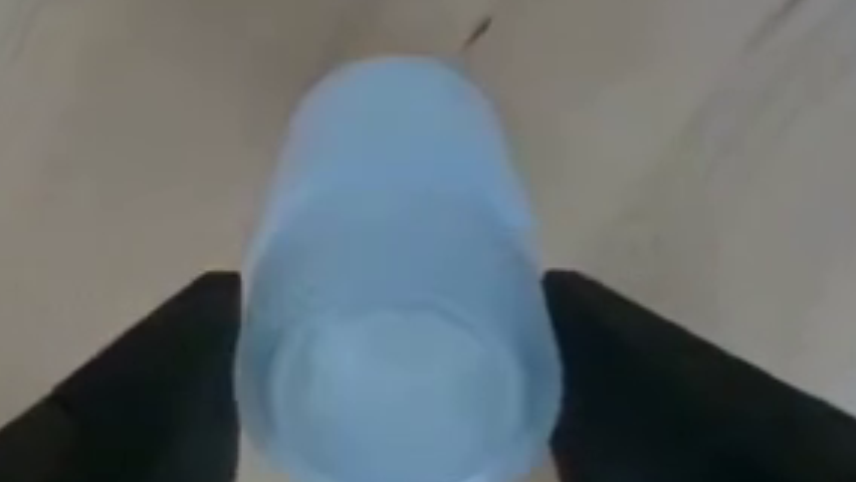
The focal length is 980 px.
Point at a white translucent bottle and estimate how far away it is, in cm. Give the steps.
Location: (399, 384)
Edges: (245, 287), (538, 287)
Apparent size = 538 − 245 = 293 px
Actual size ≈ 2.8 cm
Distance = focal length × actual size / apparent size = 980 × 2.8 / 293 = 9.4 cm
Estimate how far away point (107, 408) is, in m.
0.07
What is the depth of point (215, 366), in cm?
9.0
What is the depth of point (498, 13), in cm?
13.8
